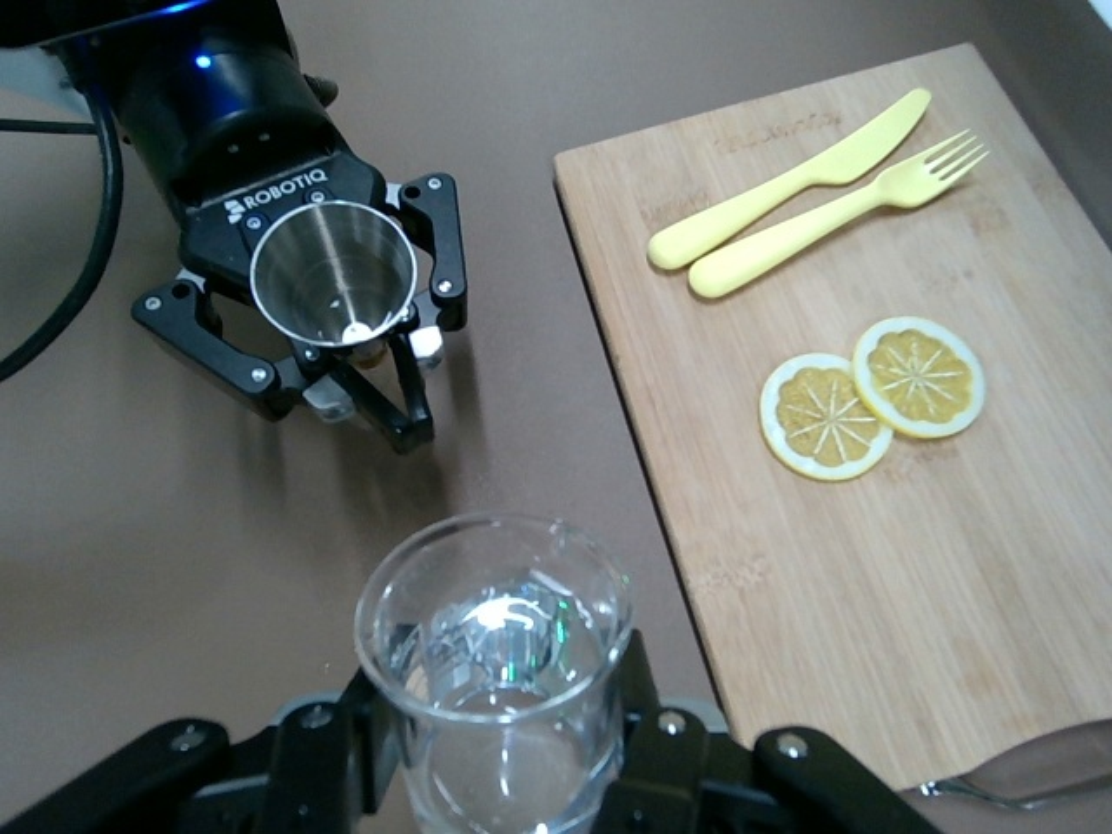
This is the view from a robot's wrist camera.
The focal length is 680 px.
- need width of the metal cup at column 334, row 268
(A) 4.5 inches (B) 7.0 inches (C) 1.9 inches (D) 2.9 inches
- C
- What's the z-distance of the wooden cutting board at column 913, row 608 from the camera?
(A) 19.3 inches (B) 10.6 inches
- B
- Along the viewing direction, how far away is the metal cup at column 334, row 268?
(A) 8.4 inches (B) 6.0 inches (C) 3.0 inches (D) 4.3 inches
- A
